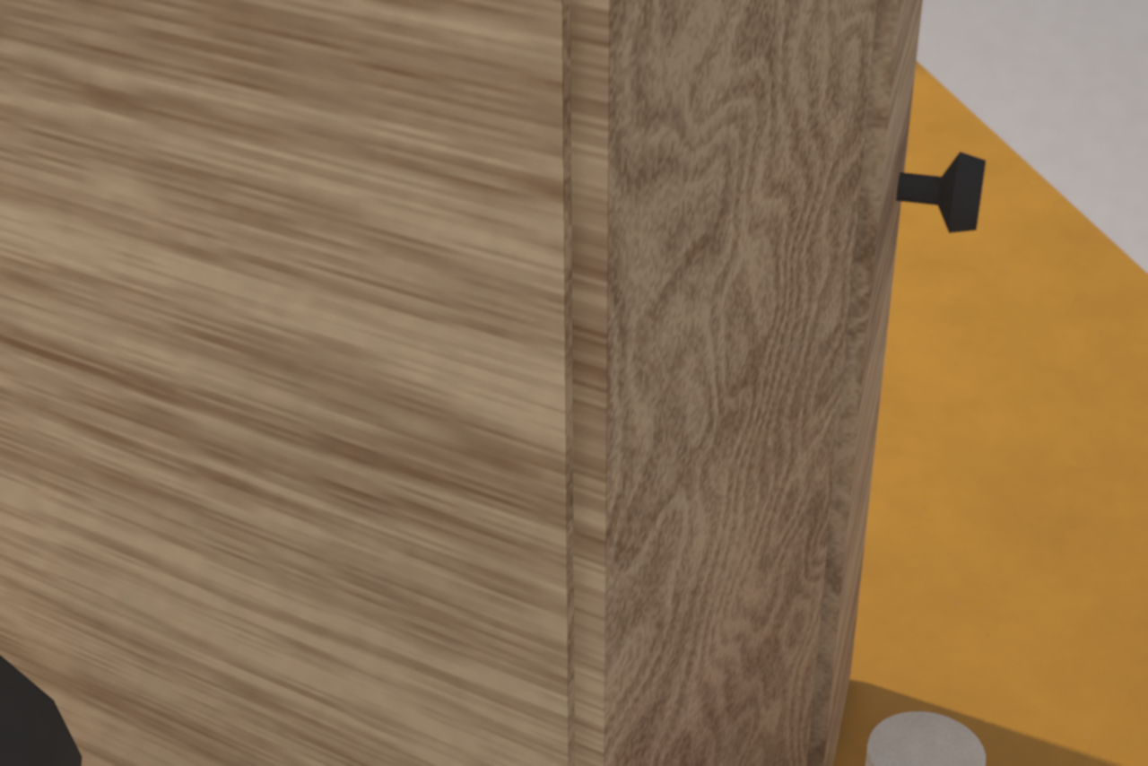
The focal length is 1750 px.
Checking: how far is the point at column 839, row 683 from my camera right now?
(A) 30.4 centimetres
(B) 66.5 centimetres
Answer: B
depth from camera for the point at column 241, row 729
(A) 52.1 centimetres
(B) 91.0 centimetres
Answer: A
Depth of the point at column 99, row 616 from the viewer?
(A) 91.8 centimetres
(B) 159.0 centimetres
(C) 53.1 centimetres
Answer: C
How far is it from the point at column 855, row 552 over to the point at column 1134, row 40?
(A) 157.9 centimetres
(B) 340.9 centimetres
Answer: B
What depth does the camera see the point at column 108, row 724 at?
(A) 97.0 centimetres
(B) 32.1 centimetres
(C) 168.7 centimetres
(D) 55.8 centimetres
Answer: D
